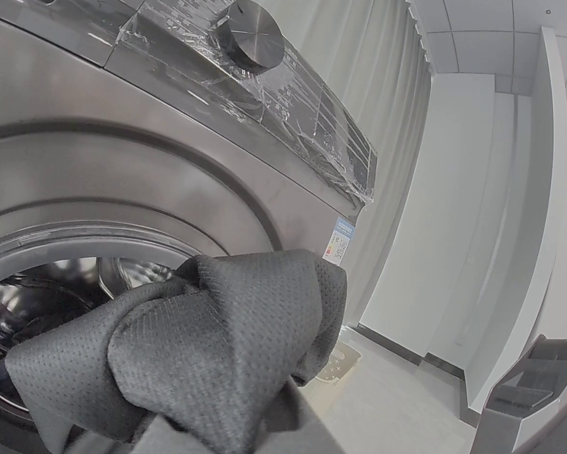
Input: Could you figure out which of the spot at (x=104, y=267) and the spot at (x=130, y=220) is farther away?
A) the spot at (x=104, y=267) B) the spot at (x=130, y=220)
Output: A)
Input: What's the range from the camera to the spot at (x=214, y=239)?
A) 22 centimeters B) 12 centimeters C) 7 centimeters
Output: A)
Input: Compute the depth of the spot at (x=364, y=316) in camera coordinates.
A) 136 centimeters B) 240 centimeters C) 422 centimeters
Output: B)
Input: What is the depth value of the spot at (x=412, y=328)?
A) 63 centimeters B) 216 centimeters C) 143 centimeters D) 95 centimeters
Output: B)
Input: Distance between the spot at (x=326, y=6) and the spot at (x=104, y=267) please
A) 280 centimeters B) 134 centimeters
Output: B)
